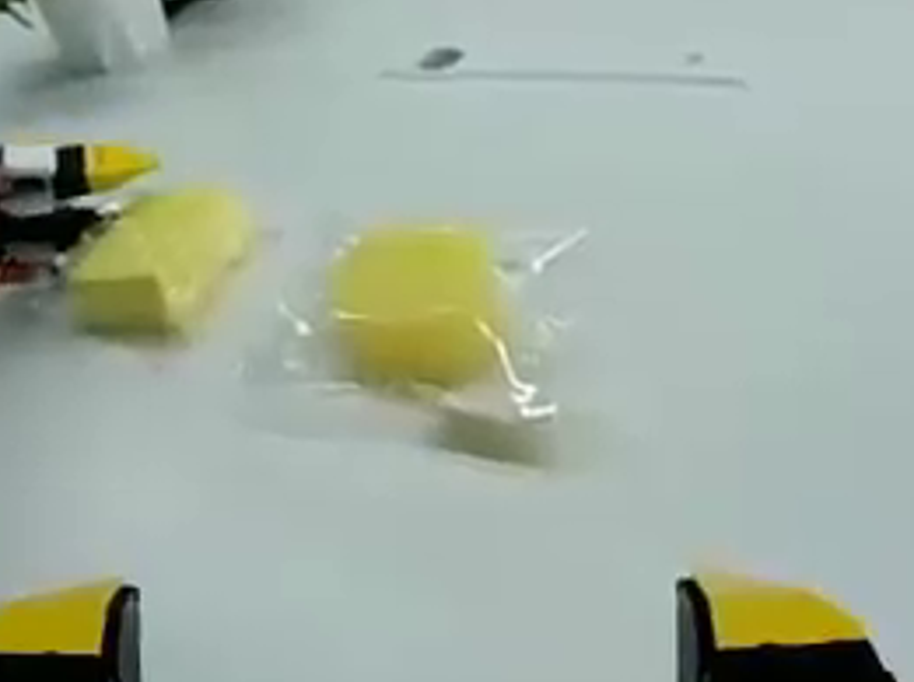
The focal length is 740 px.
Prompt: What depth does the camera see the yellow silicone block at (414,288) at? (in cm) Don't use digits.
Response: Thirty-two centimetres

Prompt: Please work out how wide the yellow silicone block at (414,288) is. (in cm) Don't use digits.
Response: Eight centimetres

